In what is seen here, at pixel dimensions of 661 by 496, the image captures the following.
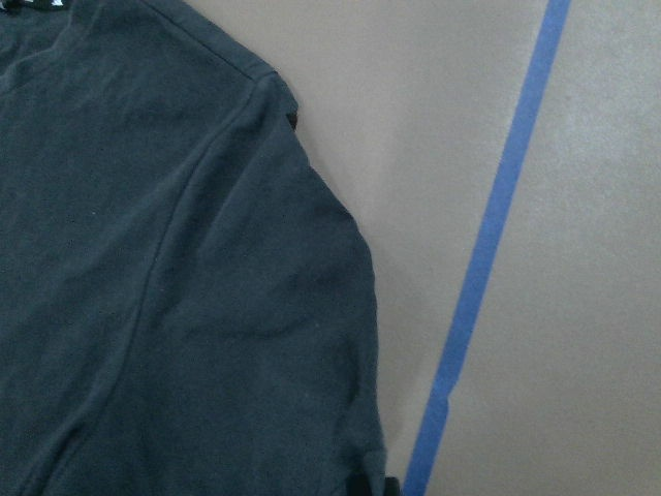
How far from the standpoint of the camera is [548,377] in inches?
7.88

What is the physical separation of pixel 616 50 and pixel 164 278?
0.802 feet

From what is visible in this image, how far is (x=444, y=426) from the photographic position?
20.6 cm

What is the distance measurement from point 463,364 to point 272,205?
0.119 m

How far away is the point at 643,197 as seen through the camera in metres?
0.204

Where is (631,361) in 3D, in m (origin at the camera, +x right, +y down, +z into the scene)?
(0.122, 0.047, 0.194)

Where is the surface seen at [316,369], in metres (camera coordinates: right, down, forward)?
(-0.007, 0.057, 0.220)

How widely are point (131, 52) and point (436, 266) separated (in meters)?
0.221

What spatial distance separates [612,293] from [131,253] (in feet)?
0.761

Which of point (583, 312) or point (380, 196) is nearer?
point (583, 312)

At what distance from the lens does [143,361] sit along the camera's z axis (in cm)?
24.3

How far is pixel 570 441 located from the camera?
19.4cm

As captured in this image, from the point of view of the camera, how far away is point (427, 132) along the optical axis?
234 mm

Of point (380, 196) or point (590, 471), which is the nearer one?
point (590, 471)

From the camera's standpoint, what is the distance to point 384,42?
24.9 cm

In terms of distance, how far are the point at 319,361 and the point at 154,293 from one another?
0.311 ft

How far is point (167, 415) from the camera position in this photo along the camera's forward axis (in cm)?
23.5

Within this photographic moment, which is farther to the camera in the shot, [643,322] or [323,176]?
[323,176]

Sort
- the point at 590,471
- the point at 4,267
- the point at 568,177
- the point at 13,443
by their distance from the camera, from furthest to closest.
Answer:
the point at 4,267 > the point at 13,443 > the point at 568,177 > the point at 590,471

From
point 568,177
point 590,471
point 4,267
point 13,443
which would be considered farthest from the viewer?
point 4,267

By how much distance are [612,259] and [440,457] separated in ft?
0.367

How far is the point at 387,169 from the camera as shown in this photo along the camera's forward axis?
236 millimetres

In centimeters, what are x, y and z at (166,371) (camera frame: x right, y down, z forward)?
(-8.3, 6.3, 23.9)
